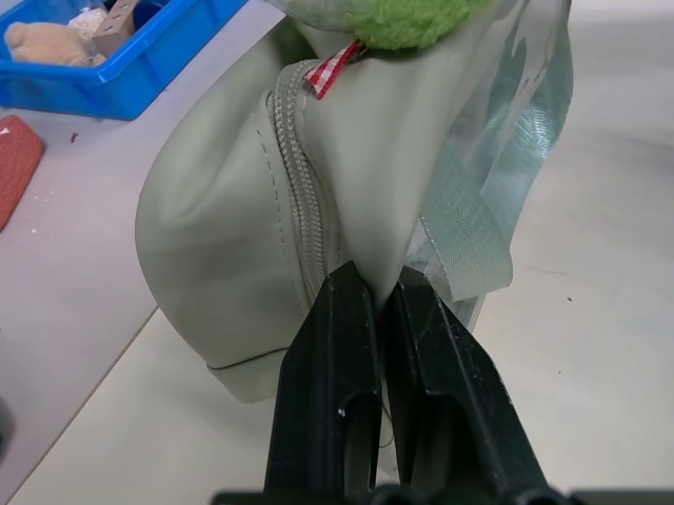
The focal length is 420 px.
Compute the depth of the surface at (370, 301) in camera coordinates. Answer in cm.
7.6
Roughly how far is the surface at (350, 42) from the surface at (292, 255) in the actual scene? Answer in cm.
5.2
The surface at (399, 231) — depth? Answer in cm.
8.1
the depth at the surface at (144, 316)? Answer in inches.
10.0
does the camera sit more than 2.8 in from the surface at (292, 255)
Yep
